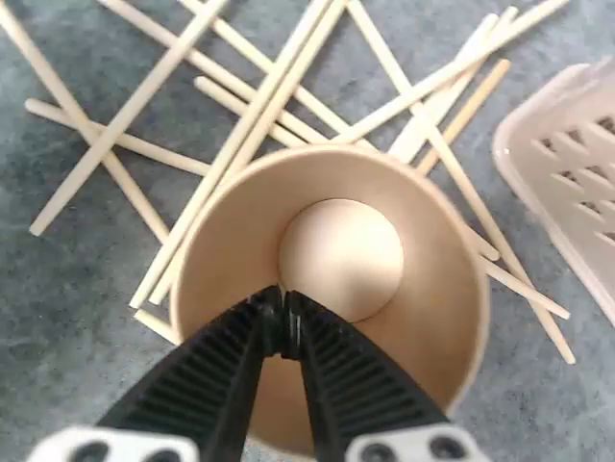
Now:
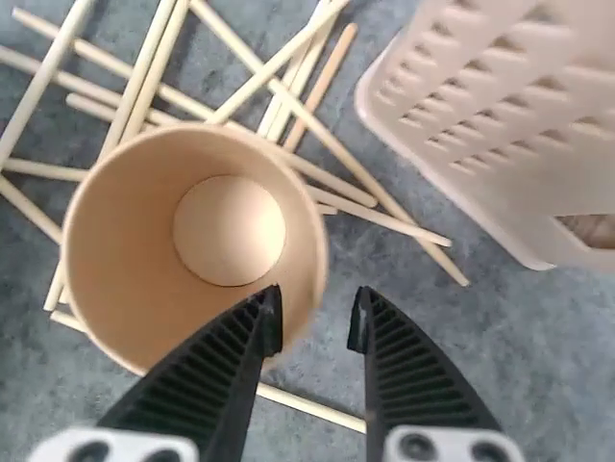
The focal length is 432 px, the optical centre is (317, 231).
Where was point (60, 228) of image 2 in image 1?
[160, 219]
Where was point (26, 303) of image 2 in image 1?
[105, 293]
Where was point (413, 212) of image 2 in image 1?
[530, 272]
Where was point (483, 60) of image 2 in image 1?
out of view
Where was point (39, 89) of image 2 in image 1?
[171, 65]
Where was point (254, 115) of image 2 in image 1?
[384, 136]
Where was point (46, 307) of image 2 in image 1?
[132, 304]
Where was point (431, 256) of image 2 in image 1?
[542, 324]
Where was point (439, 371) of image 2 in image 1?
on the gripper
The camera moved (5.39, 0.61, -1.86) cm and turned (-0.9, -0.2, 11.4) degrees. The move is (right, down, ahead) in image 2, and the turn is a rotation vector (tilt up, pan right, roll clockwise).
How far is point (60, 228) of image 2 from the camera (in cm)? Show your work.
Same point in image 1: (160, 219)
Lens distortion: small
Corrected for the turn = (160, 219) rotated by (0.9, 0.2, -11.4) degrees = (162, 243)
Shift in x = 162 - 60 = 102 px
Pixels from centre = 162 - 317 = -155 px
Depth = (focal length * move right - pixels from centre * move ahead) / shift = (432 * 5.39 - (-155) * (-1.86)) / 102 = (2328.48 - 288.3) / 102 = 2040.18 / 102 = 20.0 cm
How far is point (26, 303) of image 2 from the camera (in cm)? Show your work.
Same point in image 1: (105, 293)
Lens distortion: small
Corrected for the turn = (105, 293) rotated by (0.9, 0.2, -11.4) degrees = (123, 326)
Shift in x = 123 - 26 = 97 px
Pixels from centre = 123 - 317 = -194 px
Depth = (focal length * move right - pixels from centre * move ahead) / shift = (432 * 5.39 - (-194) * (-1.86)) / 97 = (2328.48 - 360.84) / 97 = 1967.64 / 97 = 20.3 cm
